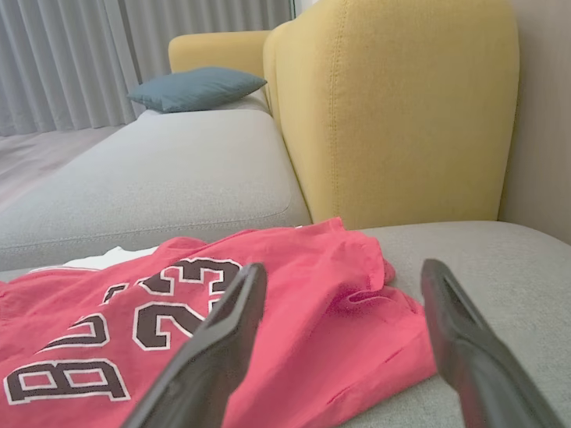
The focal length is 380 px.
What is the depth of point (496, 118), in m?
0.56
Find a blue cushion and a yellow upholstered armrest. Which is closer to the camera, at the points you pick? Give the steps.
Blue cushion: pixel (203, 88), depth ≈ 158.9 cm
Yellow upholstered armrest: pixel (207, 49), depth ≈ 253.1 cm
Depths: 158.9 < 253.1
Closer: blue cushion
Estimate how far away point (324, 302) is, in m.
0.28
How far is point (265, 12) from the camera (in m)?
3.25
